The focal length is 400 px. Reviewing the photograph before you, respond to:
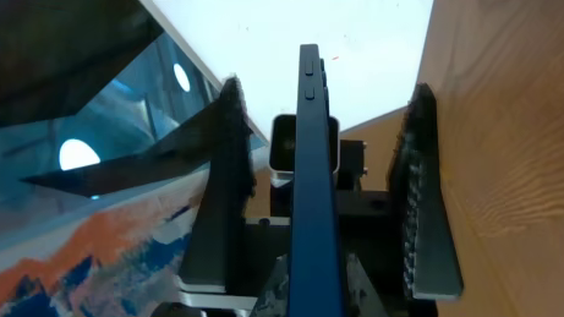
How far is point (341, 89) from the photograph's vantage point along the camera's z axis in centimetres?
79.7

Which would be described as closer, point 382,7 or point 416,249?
point 416,249

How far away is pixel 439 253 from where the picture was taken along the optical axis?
142 mm

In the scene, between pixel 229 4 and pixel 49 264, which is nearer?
pixel 229 4

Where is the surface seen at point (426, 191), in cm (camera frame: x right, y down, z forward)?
(5.1, 1.2, 13.8)

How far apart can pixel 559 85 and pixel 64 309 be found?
1031mm

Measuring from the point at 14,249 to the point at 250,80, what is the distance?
30.73 inches

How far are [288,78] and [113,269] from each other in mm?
609

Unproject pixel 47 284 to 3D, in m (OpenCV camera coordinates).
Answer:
(-0.542, 0.291, 0.960)

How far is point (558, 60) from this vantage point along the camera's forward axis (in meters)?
0.359

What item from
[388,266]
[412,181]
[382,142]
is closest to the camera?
[412,181]

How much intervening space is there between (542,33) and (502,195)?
13.16 inches

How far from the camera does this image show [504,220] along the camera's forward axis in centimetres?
65.8

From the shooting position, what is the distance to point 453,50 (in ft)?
1.946

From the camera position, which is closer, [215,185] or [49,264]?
[215,185]

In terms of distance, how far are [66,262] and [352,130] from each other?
0.755 meters

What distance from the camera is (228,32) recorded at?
1.753 feet

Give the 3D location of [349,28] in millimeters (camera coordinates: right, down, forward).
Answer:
(104, -200, 598)

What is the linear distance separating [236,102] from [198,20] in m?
0.385

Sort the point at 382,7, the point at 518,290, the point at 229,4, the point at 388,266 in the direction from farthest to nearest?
the point at 518,290, the point at 382,7, the point at 229,4, the point at 388,266

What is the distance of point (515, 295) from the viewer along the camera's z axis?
0.756m

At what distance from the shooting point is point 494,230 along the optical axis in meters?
0.727

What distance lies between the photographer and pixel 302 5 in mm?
521
